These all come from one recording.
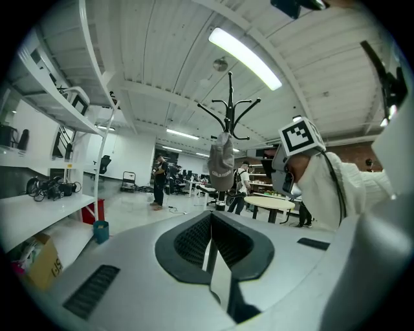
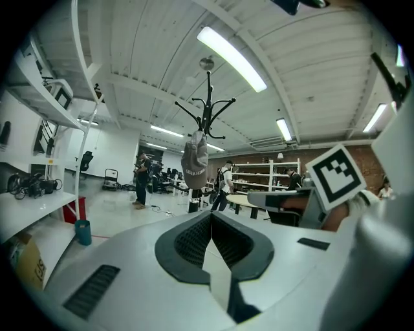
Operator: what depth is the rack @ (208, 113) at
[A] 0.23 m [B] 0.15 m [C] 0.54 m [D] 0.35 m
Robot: C
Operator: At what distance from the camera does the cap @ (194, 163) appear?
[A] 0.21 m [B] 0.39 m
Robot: B
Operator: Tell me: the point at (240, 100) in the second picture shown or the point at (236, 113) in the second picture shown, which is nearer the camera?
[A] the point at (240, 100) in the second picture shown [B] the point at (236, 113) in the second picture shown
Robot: A
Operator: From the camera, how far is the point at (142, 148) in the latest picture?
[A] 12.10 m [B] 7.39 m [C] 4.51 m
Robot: C
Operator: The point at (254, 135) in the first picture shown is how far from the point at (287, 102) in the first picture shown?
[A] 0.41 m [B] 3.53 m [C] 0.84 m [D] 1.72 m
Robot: D
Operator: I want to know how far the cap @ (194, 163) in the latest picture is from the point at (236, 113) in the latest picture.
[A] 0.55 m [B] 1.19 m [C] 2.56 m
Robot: C
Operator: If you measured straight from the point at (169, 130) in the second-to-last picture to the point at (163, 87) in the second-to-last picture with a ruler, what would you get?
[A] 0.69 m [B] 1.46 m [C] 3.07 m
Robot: B
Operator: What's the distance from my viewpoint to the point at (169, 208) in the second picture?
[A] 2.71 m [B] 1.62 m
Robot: A
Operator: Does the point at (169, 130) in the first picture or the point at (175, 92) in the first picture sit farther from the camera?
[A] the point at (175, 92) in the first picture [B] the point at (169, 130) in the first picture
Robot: B
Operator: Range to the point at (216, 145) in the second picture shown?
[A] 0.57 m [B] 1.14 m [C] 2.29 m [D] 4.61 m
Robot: D
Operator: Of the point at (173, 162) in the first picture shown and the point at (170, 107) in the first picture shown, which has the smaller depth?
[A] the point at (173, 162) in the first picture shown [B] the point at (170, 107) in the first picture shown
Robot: B
